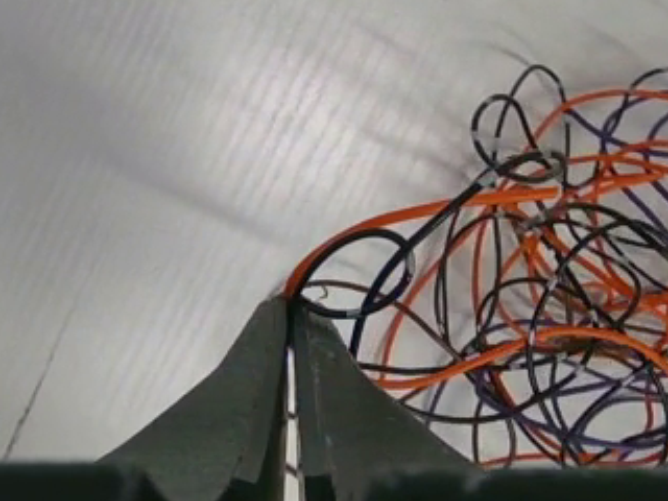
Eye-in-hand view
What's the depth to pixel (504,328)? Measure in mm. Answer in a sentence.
Seen from the camera, pixel (504,328) lies at a depth of 266 mm.
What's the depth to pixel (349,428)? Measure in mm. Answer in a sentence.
Seen from the camera, pixel (349,428) lies at a depth of 87 mm.
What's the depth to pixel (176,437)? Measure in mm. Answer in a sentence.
Seen from the camera, pixel (176,437) lies at a depth of 85 mm.
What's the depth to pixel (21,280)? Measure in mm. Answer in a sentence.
Seen from the camera, pixel (21,280) lies at a depth of 225 mm.
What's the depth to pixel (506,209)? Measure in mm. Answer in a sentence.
Seen from the camera, pixel (506,209) lies at a depth of 249 mm.
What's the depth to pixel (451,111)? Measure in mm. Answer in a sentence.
Seen from the camera, pixel (451,111) lies at a depth of 242 mm.
